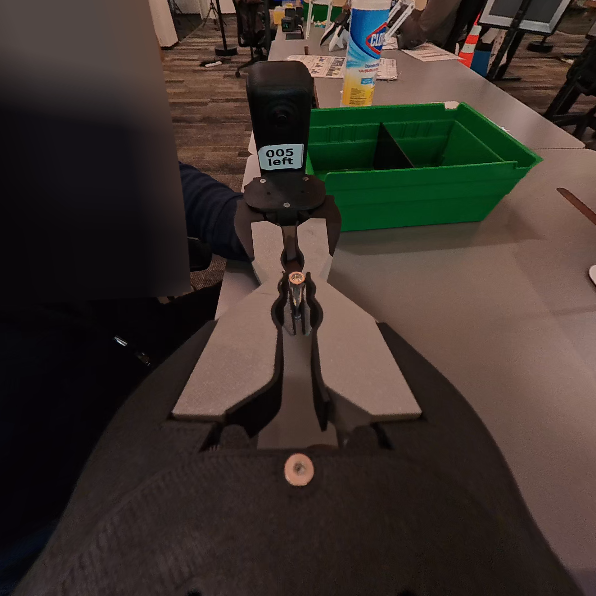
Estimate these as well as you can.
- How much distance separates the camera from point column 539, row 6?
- Approximately 831 mm.
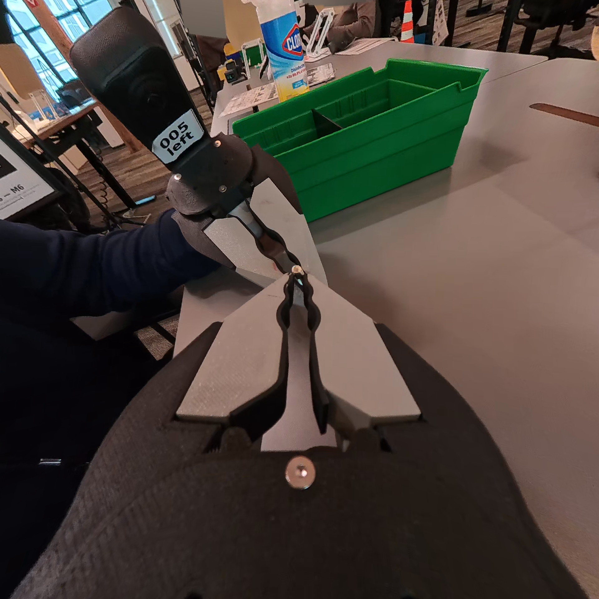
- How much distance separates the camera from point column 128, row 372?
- Approximately 343 mm.
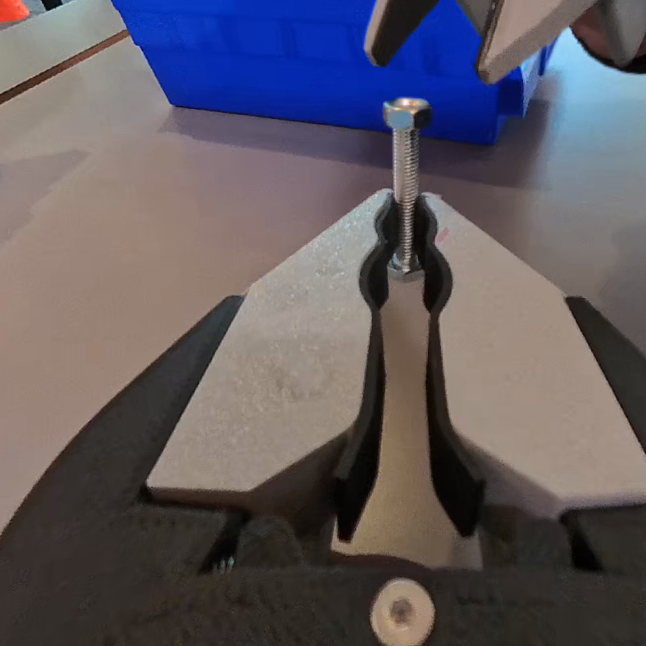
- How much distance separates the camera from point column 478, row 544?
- Approximately 173 mm.
